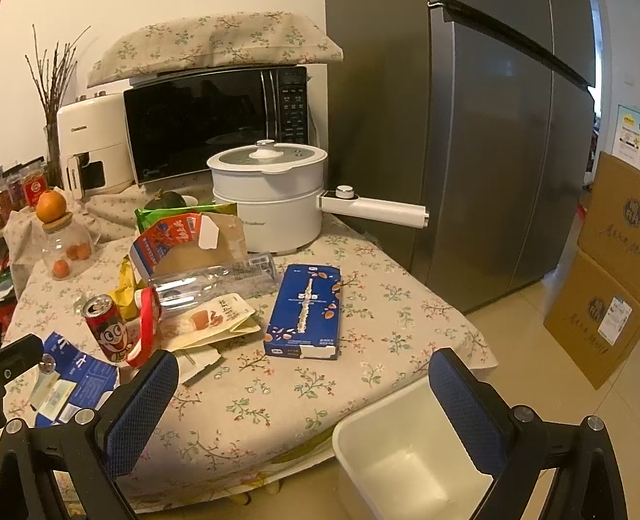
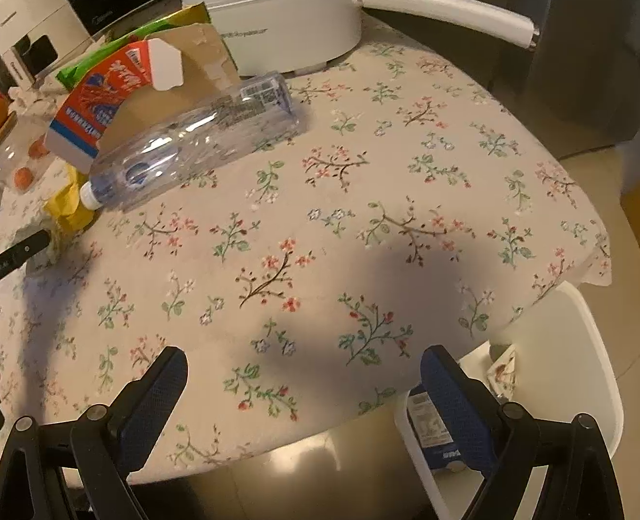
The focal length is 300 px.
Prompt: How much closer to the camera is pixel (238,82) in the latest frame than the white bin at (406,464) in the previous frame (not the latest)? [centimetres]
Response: 21.5 cm

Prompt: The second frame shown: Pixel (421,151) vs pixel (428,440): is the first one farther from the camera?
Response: yes

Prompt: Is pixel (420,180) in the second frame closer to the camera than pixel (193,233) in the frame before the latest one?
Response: yes

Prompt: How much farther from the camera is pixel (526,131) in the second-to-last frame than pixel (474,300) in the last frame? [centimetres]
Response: 37.7 cm

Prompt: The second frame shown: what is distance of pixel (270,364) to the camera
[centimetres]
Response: 18.4 cm

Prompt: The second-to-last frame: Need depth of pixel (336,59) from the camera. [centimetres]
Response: 58.8 cm

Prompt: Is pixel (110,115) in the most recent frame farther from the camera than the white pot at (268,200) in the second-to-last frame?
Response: no

